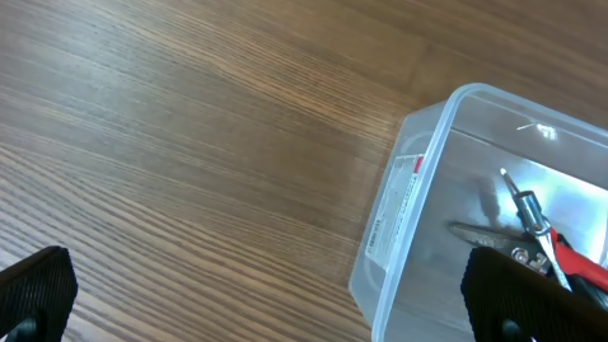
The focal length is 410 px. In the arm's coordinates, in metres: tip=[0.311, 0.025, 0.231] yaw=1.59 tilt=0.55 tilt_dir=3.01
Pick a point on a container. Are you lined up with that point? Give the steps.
Container: pixel (604, 182)
Where the gripper would land: (245, 188)
Gap right in the image ≈ 0.320 m
Gap up in the image ≈ 0.005 m
Image right, in the arm's axes = (cos(yaw), sin(yaw)) = (cos(1.59), sin(1.59)) = (-0.019, 1.000)
Image up, in the arm's axes = (-sin(yaw), cos(yaw)) = (-1.000, -0.019)
Move = gap right × image right + gap up × image up = 0.320 × (-0.019, 1.000) + 0.005 × (-1.000, -0.019) = (-0.011, 0.320) m
Goal = tip + move = (0.311, 0.025) + (-0.011, 0.320) = (0.300, 0.345) m
Distance to move = √((-0.011)² + 0.320²) = 0.320 m
Lined up (within 0.02 m)? 0.320 ≥ 0.02, so no
